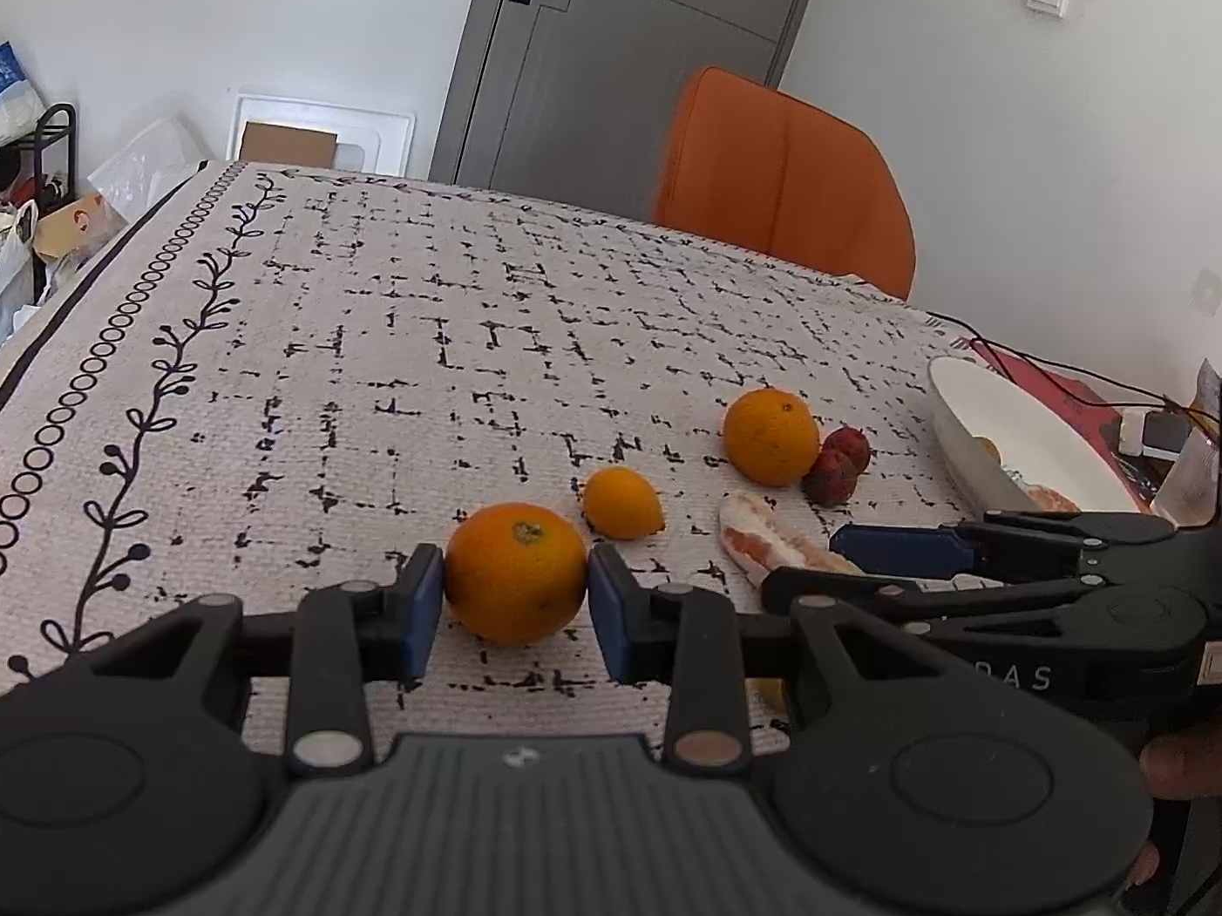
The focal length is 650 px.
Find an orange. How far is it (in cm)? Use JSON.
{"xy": [513, 561], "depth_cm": 14.6}
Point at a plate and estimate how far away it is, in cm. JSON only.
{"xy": [973, 403], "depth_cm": 37.1}
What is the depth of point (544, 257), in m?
0.397
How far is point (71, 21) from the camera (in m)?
1.155
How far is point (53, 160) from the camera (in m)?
1.303
